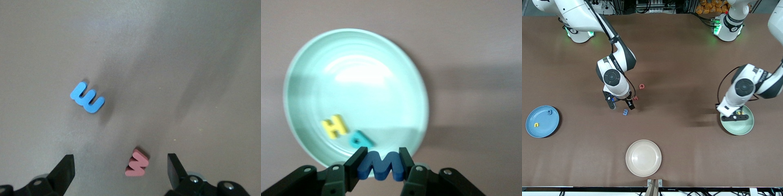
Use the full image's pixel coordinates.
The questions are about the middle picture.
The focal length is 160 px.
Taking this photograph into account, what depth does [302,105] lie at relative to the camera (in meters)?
0.238

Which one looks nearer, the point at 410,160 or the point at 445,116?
the point at 410,160

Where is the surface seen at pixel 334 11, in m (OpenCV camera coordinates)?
(-0.080, -0.121, 0.216)

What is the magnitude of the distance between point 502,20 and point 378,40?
145 millimetres

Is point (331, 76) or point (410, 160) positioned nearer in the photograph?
point (410, 160)

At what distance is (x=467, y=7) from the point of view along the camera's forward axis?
185mm

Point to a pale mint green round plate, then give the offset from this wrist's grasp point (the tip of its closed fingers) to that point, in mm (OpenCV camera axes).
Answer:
(310,78), offset (-110, -94, 66)

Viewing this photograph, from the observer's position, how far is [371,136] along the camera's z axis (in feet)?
0.771

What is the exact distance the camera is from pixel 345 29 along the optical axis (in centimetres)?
19.2

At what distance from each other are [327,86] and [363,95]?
56 mm

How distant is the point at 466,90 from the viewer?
20.1 centimetres

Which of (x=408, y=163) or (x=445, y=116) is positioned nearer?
(x=408, y=163)

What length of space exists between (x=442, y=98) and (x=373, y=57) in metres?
0.107

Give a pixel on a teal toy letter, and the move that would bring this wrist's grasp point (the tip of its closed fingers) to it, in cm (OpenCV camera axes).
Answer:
(359, 140), offset (-3.9, -0.1, 7.4)

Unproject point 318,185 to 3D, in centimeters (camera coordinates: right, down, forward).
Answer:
(-4.9, 5.7, 10.4)

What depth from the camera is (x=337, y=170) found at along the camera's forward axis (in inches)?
4.30

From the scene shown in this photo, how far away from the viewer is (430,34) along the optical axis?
0.648 feet

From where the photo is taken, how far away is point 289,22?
232 mm

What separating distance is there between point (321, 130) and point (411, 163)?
0.577 ft
